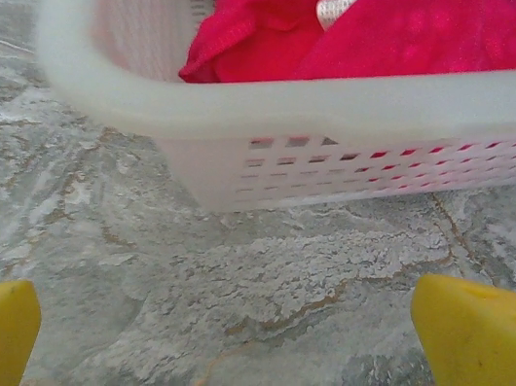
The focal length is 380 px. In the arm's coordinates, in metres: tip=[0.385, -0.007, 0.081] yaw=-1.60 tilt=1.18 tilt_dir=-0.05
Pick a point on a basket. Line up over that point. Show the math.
Basket: at (302, 125)
Spot straight below the gripper: (220, 361)
Error right in the image ≈ 0.013 m
Error up in the image ≈ 0.017 m
Image right, in the arm's axes = (cos(yaw), sin(yaw)) = (cos(-1.60), sin(-1.60)) = (-0.029, -1.000)
Image up, in the arm's axes = (-sin(yaw), cos(yaw)) = (1.000, -0.029)
Move = error right × image right + error up × image up = 0.013 × (-0.029, -1.000) + 0.017 × (1.000, -0.029) = (0.017, -0.013) m
Target = tip + move = (0.385, -0.007) + (0.017, -0.013) = (0.402, -0.020) m
Distance to move = √(0.017² + (-0.013)²) = 0.021 m
Lined up before moving (within 0.02 m)? 0.021 ≥ 0.02, so no
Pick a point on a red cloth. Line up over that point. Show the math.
Red cloth: at (436, 11)
Spot straight below the gripper: (220, 361)
Error right in the image ≈ 0.089 m
Error up in the image ≈ 0.113 m
Image right, in the arm's axes = (cos(yaw), sin(yaw)) = (cos(-1.60), sin(-1.60)) = (-0.029, -1.000)
Image up, in the arm's axes = (-sin(yaw), cos(yaw)) = (1.000, -0.029)
Move = error right × image right + error up × image up = 0.089 × (-0.029, -1.000) + 0.113 × (1.000, -0.029) = (0.110, -0.092) m
Target = tip + move = (0.385, -0.007) + (0.110, -0.092) = (0.495, -0.099) m
Distance to move = √(0.110² + (-0.092)²) = 0.143 m
Lined up before moving (within 0.02 m)? 0.143 ≥ 0.02, so no
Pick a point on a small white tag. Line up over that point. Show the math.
Small white tag: at (332, 6)
Spot straight below the gripper: (220, 361)
Error right in the image ≈ 0.049 m
Error up in the image ≈ 0.127 m
Image right, in the arm's axes = (cos(yaw), sin(yaw)) = (cos(-1.60), sin(-1.60)) = (-0.029, -1.000)
Image up, in the arm's axes = (-sin(yaw), cos(yaw)) = (1.000, -0.029)
Move = error right × image right + error up × image up = 0.049 × (-0.029, -1.000) + 0.127 × (1.000, -0.029) = (0.126, -0.053) m
Target = tip + move = (0.385, -0.007) + (0.126, -0.053) = (0.511, -0.060) m
Distance to move = √(0.126² + (-0.053)²) = 0.137 m
Lined up before moving (within 0.02 m)? 0.137 ≥ 0.02, so no
